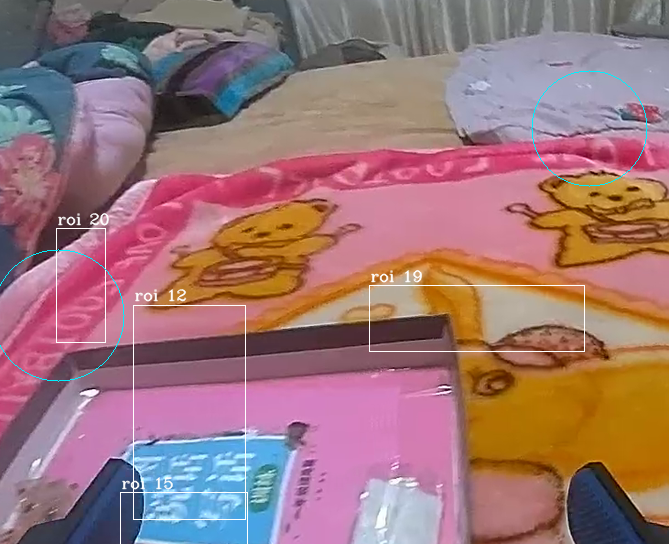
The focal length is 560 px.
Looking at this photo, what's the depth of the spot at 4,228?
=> 56.6 centimetres
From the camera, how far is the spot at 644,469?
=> 25.2 centimetres
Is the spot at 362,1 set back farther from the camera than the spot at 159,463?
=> yes
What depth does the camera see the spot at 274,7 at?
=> 243.9 centimetres
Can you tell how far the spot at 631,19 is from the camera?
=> 230.2 centimetres
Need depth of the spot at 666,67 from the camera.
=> 106.0 centimetres
